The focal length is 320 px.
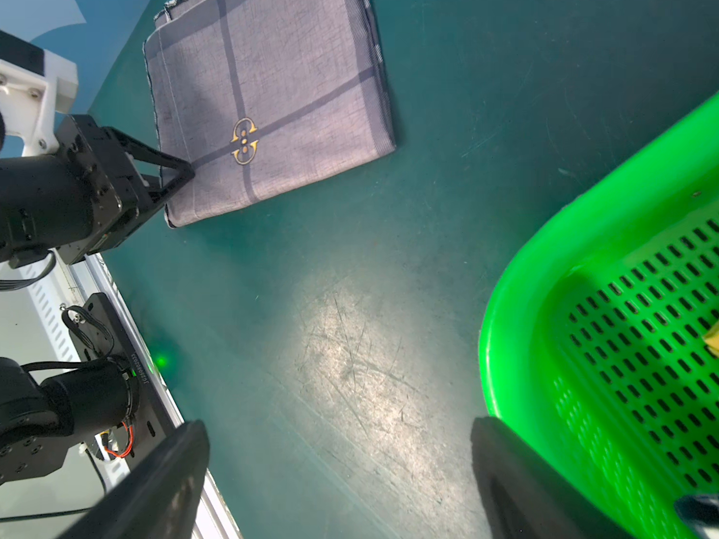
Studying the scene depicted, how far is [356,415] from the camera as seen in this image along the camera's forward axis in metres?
0.254

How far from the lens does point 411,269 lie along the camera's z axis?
23.9cm

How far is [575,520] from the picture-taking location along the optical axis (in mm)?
66

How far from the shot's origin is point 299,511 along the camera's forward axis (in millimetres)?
270

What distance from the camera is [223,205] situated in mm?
284

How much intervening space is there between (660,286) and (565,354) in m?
0.059

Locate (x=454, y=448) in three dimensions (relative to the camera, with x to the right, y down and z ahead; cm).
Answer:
(6.4, 11.5, 23.2)

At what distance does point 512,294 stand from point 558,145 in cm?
12.0

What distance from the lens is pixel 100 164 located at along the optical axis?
182 millimetres

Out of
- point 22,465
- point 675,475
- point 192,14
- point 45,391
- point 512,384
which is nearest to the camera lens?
point 512,384

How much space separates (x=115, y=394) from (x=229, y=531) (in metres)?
0.164

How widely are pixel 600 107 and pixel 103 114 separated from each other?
47.0 centimetres

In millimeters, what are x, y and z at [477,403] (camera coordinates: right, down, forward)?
(78, 84, 227)

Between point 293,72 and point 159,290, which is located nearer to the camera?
point 293,72

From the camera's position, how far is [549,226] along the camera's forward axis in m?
0.143

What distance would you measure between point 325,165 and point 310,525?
27.4 centimetres

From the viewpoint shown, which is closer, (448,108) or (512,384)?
(512,384)

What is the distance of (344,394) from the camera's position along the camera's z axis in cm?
25.6

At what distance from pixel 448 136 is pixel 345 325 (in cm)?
14.8

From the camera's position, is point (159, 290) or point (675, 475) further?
point (159, 290)

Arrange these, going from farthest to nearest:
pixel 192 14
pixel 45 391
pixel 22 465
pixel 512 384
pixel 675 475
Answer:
pixel 192 14
pixel 45 391
pixel 22 465
pixel 675 475
pixel 512 384

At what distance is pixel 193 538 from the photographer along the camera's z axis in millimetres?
307

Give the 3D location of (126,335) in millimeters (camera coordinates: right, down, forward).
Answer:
(-256, 68, 333)
